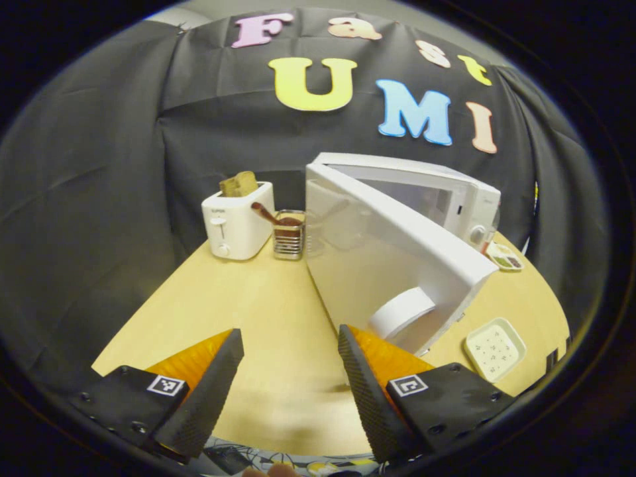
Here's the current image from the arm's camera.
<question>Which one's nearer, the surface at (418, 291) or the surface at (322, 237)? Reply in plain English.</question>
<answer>Looks like the surface at (418, 291).</answer>
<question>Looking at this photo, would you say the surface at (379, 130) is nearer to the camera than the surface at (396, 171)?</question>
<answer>Nope</answer>
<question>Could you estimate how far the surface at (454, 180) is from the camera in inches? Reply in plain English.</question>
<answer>The depth is 14.4 inches.</answer>
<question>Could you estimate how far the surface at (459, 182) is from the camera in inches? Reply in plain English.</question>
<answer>Roughly 14.3 inches.</answer>
